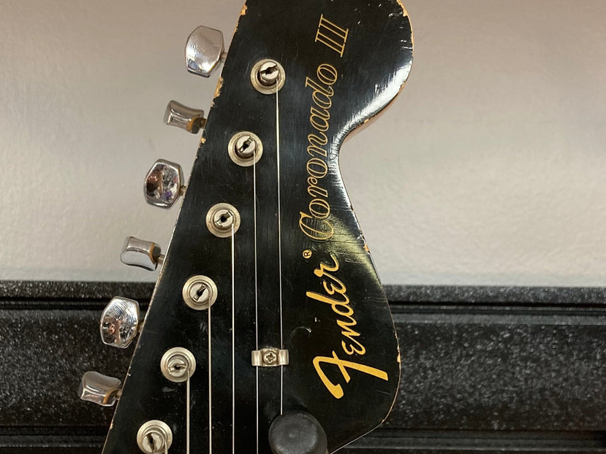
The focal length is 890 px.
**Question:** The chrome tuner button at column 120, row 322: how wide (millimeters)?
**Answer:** 11 mm, roughly.

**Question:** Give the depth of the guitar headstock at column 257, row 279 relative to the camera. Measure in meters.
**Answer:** Its depth is about 0.282 m.

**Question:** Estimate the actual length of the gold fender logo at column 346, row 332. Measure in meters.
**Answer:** I'd say 0.044 m.

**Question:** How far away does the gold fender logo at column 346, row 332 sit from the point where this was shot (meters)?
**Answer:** Its depth is about 0.280 m.

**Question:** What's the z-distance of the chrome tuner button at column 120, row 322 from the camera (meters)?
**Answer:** The camera is 0.269 m from the chrome tuner button at column 120, row 322.

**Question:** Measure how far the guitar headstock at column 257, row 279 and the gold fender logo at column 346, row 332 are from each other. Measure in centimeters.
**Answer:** Roughly 3.3 cm in a straight line.

